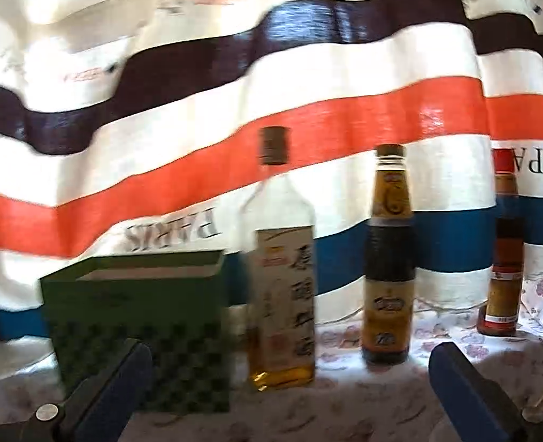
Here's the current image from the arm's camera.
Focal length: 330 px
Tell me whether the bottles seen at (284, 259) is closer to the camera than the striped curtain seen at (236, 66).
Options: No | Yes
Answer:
Yes
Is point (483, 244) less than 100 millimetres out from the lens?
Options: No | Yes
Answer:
No
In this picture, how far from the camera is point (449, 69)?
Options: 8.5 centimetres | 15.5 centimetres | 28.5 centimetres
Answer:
28.5 centimetres
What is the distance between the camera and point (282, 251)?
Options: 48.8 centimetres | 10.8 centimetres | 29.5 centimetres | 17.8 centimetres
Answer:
29.5 centimetres
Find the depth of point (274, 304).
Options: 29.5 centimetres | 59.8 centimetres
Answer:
29.5 centimetres
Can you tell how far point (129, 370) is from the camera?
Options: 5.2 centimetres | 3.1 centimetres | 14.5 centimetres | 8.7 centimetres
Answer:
8.7 centimetres
